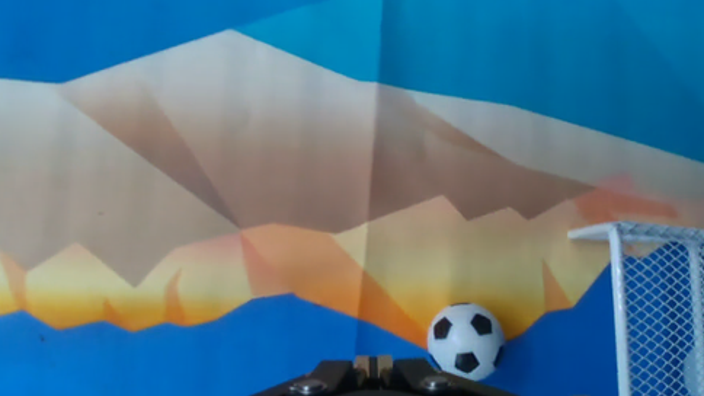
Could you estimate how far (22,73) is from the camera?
0.324m

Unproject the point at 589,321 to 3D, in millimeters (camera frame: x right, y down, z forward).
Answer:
(113, 58, 308)

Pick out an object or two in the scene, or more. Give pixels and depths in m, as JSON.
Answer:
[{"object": "goal", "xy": [665, 323], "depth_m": 0.305}, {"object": "soccer ball", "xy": [466, 339], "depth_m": 0.275}]

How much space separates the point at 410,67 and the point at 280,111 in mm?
68

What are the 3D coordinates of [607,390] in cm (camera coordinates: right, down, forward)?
(11.9, 9.0, 30.4)

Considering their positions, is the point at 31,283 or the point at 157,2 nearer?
the point at 31,283

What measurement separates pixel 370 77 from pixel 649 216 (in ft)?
0.499

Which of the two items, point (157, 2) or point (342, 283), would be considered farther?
point (157, 2)

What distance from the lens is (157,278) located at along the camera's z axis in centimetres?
30.8

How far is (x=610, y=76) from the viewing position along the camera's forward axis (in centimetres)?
32.3

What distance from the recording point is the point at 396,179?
315 millimetres

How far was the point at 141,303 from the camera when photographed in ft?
1.006

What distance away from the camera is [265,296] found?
307 mm

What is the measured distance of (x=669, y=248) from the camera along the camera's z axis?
30.9cm

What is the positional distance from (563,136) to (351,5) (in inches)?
4.89

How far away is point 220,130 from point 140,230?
2.35 inches

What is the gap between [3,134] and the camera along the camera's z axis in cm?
32.0
